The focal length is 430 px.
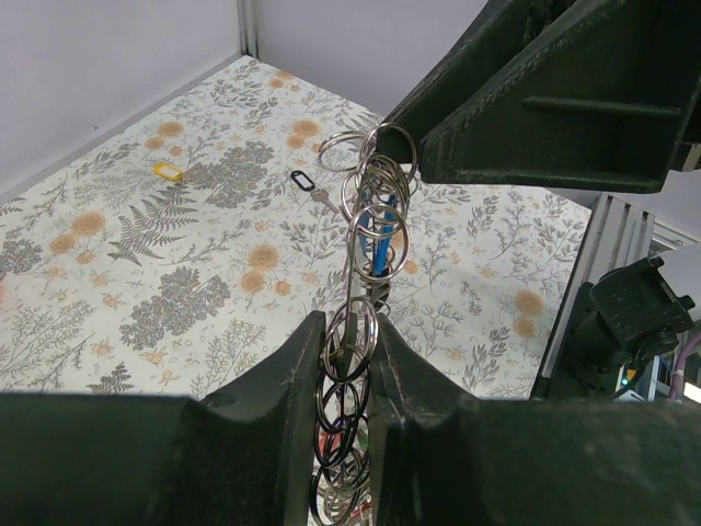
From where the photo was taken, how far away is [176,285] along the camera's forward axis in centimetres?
52.3

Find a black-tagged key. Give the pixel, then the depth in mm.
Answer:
(303,182), 651 mm

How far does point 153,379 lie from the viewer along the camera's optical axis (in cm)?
45.3

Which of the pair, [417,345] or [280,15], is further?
[280,15]

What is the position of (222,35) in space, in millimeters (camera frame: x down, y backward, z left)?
(-450, -815, 252)

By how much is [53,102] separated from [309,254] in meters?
0.424

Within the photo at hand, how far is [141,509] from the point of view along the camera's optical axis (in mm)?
29

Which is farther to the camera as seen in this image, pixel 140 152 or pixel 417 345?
pixel 140 152

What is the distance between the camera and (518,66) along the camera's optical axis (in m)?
0.116

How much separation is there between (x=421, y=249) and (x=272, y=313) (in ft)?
0.744

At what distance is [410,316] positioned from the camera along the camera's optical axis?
1.758ft

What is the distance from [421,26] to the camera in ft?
2.254

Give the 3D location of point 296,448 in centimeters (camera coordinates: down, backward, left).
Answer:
(2.7, -6.4, 0.9)

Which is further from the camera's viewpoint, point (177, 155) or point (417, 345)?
point (177, 155)

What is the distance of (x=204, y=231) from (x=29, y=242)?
21.5 cm

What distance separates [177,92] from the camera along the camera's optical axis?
0.751 meters

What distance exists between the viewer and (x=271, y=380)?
0.086 meters

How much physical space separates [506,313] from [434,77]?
0.466 meters

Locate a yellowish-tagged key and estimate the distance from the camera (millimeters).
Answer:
(168, 171), 632 millimeters
